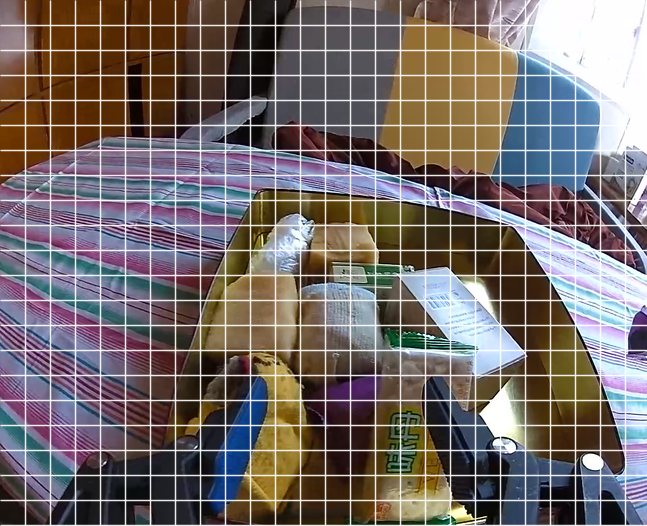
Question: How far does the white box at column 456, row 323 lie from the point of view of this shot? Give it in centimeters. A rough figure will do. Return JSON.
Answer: {"answer_cm": 19}

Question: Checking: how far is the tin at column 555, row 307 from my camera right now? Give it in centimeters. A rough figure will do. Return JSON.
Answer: {"answer_cm": 23}

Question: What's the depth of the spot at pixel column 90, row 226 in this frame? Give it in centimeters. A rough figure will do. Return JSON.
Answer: {"answer_cm": 33}

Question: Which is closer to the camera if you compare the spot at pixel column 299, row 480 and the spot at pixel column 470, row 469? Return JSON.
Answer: {"answer": "spot at pixel column 470, row 469"}

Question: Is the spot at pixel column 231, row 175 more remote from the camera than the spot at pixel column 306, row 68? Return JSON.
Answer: {"answer": false}

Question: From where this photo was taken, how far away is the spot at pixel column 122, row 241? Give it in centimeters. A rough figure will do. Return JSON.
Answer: {"answer_cm": 31}

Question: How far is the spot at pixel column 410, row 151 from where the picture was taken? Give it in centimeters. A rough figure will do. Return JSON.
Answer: {"answer_cm": 93}

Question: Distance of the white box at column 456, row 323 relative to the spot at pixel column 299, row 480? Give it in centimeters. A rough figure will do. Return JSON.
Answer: {"answer_cm": 14}

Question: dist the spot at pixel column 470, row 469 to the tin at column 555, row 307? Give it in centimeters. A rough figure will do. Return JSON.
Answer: {"answer_cm": 23}

